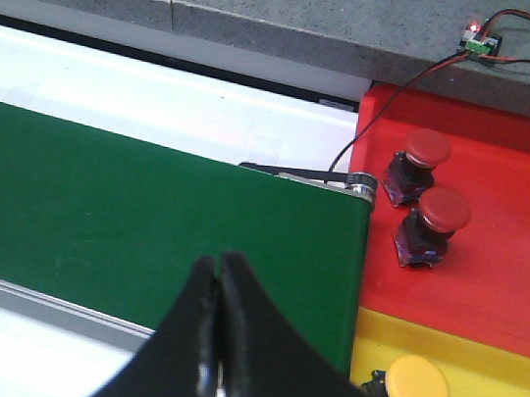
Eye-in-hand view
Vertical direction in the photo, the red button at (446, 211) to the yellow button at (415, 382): down.
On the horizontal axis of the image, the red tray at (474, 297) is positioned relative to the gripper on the right.
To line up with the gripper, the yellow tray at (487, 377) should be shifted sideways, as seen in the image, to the left.
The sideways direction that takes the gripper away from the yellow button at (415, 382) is left.
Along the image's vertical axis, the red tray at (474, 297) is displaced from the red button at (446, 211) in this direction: down.
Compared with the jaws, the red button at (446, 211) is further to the right in the image.
